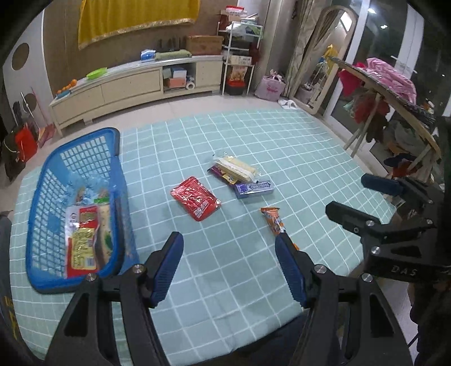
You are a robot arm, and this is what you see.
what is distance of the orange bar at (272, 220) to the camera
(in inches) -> ~11.1 in
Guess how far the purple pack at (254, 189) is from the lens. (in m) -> ~0.323 m
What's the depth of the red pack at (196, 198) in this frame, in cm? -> ~30.4 cm
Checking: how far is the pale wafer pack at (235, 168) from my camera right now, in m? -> ~0.338 m
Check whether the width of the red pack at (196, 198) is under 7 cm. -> yes
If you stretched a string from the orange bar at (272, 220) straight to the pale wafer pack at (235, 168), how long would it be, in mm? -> ~124 mm
